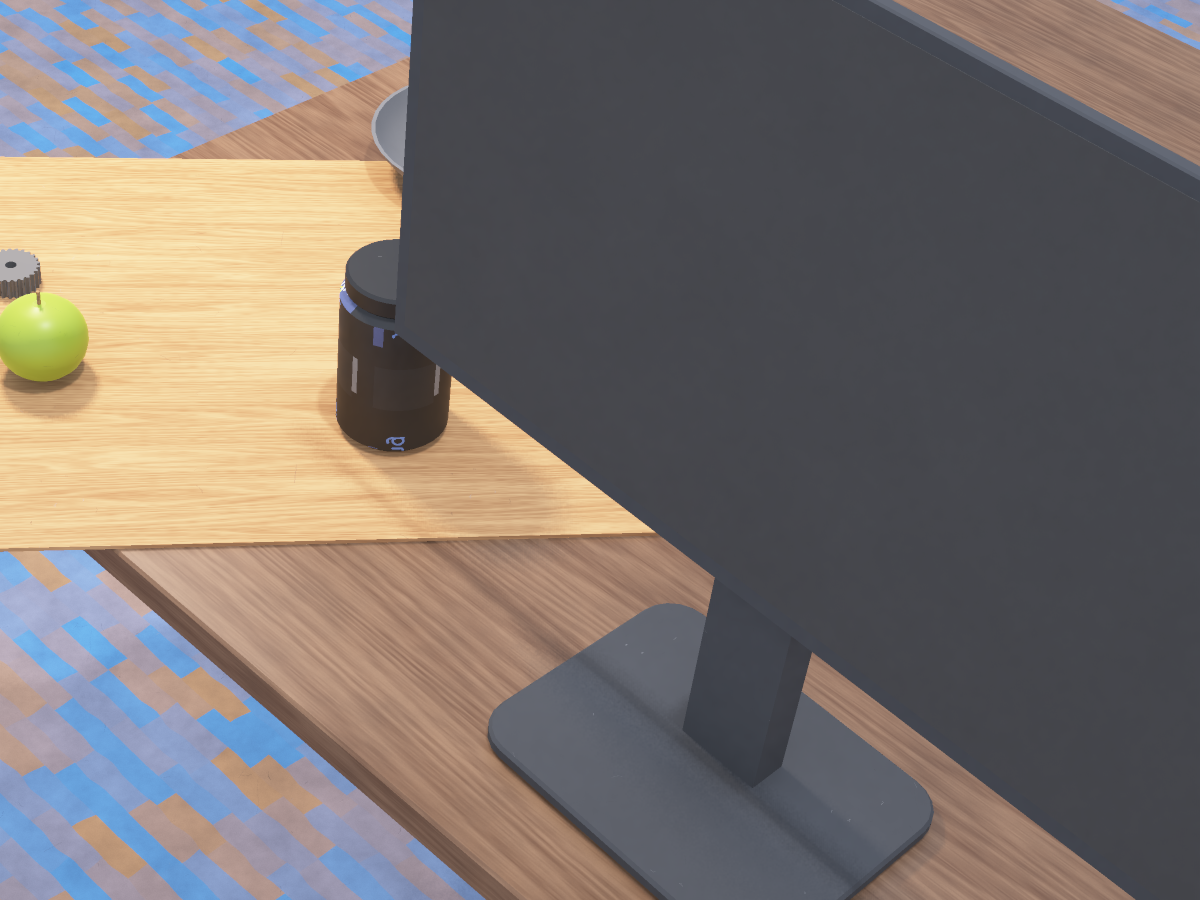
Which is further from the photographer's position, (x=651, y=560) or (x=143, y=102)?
(x=143, y=102)

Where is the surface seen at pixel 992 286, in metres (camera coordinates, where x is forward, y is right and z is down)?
(0.826, 0.164, -0.068)

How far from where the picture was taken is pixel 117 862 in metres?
2.09

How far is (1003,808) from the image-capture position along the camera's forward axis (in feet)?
3.73

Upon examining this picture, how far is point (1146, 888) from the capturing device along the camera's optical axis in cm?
90.7

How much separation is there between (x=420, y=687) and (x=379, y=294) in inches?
9.69

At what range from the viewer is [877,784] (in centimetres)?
112.8

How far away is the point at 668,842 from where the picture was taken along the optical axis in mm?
1080

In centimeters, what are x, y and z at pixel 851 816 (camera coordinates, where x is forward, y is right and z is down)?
(110.8, 14.1, 20.5)

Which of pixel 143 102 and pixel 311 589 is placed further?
pixel 143 102

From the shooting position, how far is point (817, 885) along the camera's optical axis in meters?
1.07

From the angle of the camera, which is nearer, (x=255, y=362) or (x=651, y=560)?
(x=651, y=560)

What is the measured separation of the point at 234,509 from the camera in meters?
1.25

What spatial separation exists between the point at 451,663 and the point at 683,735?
5.72 inches

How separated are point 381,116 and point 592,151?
60.8cm

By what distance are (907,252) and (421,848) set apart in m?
1.43

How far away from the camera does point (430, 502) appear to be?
1.27 meters
